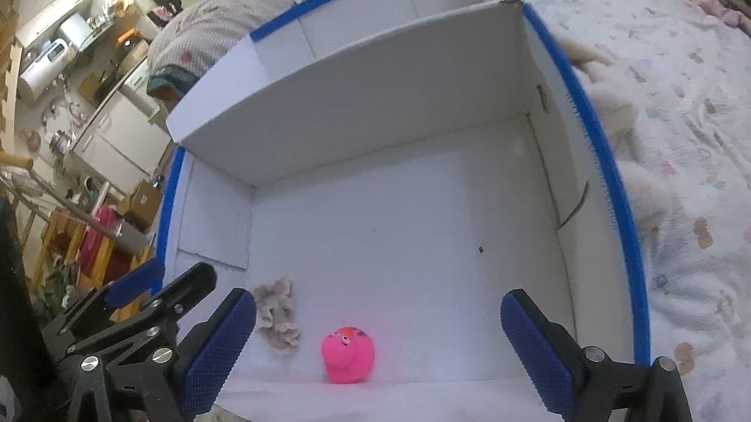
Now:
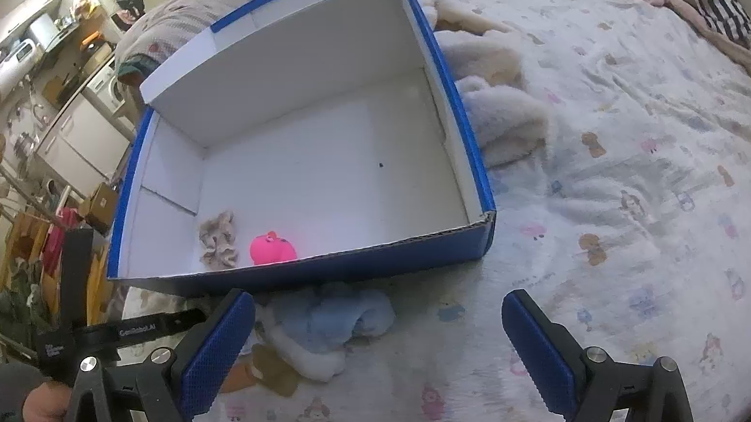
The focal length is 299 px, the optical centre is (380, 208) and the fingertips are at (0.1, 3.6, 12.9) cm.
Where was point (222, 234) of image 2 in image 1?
[281, 309]
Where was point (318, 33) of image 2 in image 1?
[403, 66]
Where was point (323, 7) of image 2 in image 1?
[412, 31]
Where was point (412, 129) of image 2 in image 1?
[519, 203]
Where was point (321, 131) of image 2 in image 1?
[402, 189]
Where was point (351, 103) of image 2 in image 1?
[439, 155]
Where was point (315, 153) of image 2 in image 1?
[395, 220]
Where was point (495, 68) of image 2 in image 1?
[614, 128]
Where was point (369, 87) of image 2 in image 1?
[461, 133]
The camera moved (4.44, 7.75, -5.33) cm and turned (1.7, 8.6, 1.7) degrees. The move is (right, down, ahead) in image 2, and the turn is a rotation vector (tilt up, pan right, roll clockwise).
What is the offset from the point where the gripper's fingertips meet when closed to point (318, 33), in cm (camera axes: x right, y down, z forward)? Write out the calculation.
In image 1: (403, 66)
Lens distortion: too large to triangulate
Depth: about 25.2 cm
Right of the camera: about -6.1 cm
Down from the camera: about -17.2 cm
Offset = (right, down, depth) - fingertips = (-6.1, -17.2, 25.2) - (0.1, 3.6, 12.9) = (-6.2, -20.8, 12.3) cm
Between the fingers? no
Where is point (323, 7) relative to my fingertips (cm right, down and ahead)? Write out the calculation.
In image 1: (412, 31)
Lens distortion: too large to triangulate
Depth: about 22.6 cm
Right of the camera: about -5.3 cm
Down from the camera: about -18.6 cm
Offset = (right, down, depth) - fingertips = (-5.3, -18.6, 22.6) - (0.1, 3.6, 12.9) = (-5.4, -22.2, 9.7) cm
Between the fingers? no
